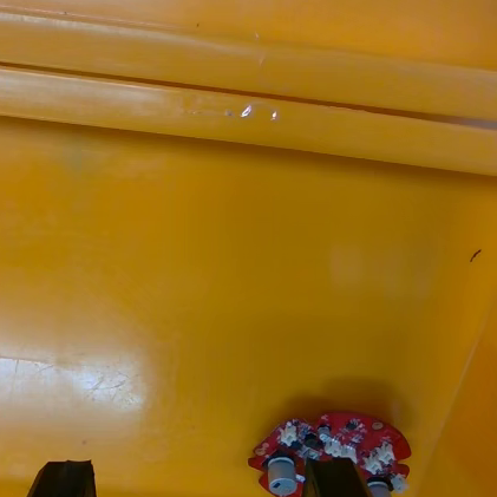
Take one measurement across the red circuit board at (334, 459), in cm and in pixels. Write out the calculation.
Actual size ≈ 9.4 cm
Opposite edges: (254, 449), (409, 470)
Size in pixels = √((409 − 254)² + (470 − 449)²) = 156 px
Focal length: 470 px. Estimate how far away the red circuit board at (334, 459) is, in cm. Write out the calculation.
Depth = focal length × actual size / size in pixels = 470 × 9.4 / 156 = 28.3 cm
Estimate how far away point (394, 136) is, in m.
0.152
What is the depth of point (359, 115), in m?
0.150
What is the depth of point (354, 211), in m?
0.229
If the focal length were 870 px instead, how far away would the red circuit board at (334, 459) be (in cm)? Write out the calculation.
Depth = focal length × actual size / size in pixels = 870 × 9.4 / 156 = 52.4 cm
